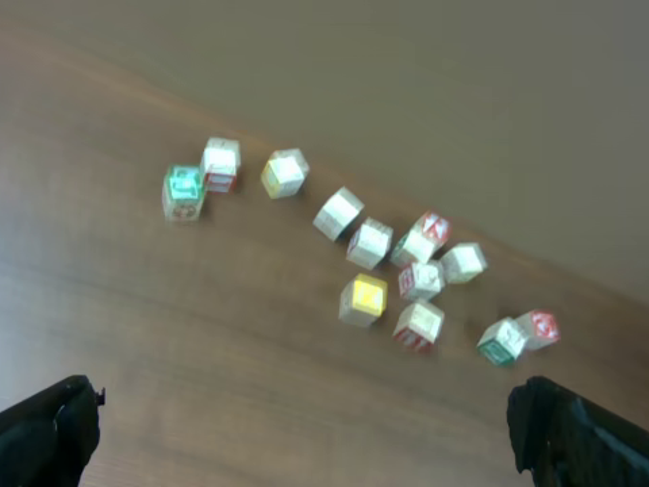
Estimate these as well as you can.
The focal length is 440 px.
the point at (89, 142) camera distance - 40.1 centimetres
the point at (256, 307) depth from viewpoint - 38.0 centimetres
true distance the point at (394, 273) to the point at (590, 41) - 26.1 centimetres
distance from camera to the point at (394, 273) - 46.1 centimetres
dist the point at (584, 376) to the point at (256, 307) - 37.8 centimetres
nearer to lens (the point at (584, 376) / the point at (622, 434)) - the point at (622, 434)
